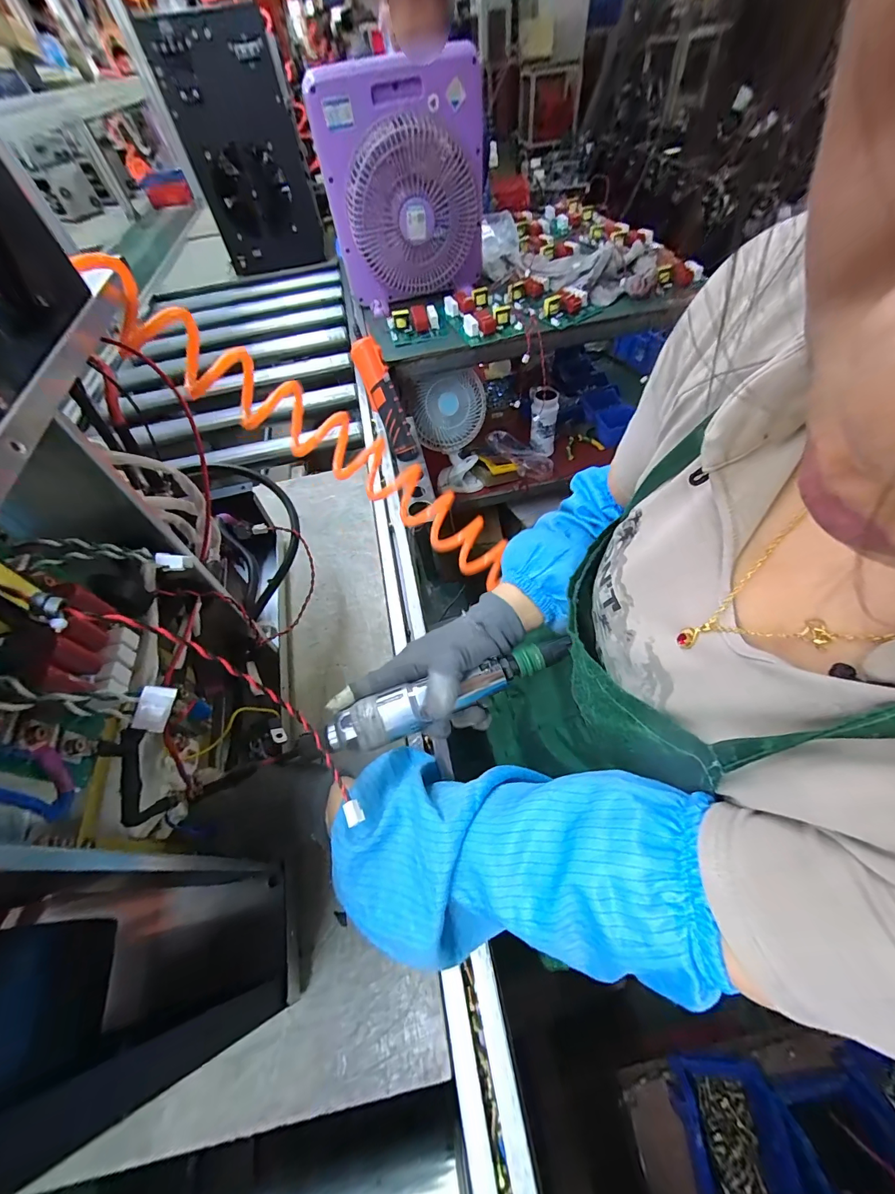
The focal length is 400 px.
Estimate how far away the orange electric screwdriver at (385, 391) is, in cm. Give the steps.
Opposite edges: (359, 338), (408, 462)
Actual span across the line of sight ≈ 22.8 cm
Span in the image = √((408 - 359)² + (462 - 338)²) = 133 px
Depth = focal length · actual span / span in the image = 400 · 22.8 / 133 = 68.6 cm
